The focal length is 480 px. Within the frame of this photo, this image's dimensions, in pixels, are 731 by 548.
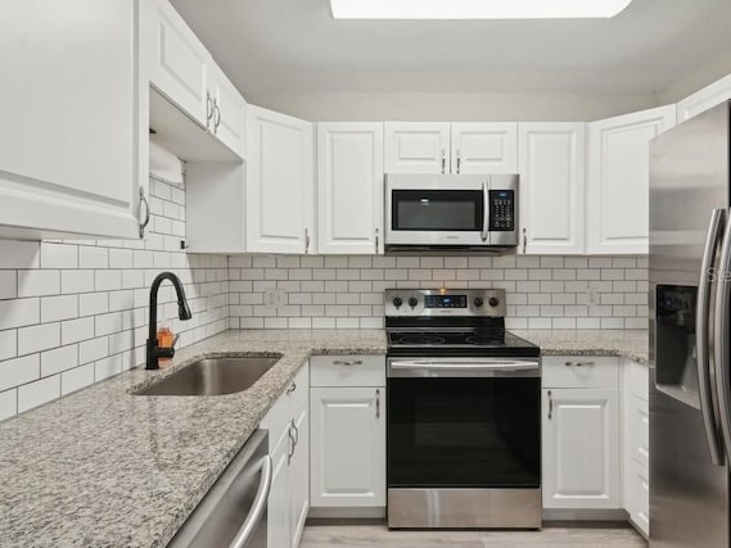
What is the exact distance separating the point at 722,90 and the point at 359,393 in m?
2.02

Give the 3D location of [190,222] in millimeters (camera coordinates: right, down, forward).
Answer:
(-860, -254, 2417)

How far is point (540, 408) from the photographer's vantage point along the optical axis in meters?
2.27

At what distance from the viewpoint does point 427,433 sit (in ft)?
7.44

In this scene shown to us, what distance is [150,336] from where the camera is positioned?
1772 mm

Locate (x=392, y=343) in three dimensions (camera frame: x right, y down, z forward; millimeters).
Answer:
(135, 344, 2395)

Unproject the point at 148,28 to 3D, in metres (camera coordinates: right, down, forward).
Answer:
(-0.57, -0.65, 1.29)

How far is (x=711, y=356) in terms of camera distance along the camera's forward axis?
1.20m

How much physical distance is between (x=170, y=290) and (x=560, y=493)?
6.71 ft

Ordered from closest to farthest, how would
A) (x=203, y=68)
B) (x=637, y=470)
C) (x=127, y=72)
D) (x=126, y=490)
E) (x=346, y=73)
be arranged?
(x=126, y=490) → (x=127, y=72) → (x=203, y=68) → (x=637, y=470) → (x=346, y=73)

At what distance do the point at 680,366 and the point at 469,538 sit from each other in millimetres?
1327

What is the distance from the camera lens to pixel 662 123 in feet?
7.89

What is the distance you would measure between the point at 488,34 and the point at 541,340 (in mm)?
1512

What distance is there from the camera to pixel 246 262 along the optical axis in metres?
2.96

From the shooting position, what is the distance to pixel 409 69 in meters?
2.58

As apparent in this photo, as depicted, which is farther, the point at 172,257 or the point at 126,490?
the point at 172,257

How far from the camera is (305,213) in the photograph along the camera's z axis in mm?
2594

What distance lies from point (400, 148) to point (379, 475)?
168cm

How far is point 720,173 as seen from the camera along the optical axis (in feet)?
4.12

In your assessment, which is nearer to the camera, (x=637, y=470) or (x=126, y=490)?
(x=126, y=490)

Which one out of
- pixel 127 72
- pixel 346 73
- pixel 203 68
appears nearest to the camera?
pixel 127 72

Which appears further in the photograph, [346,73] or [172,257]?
[346,73]

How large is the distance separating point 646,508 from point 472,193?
5.43 ft
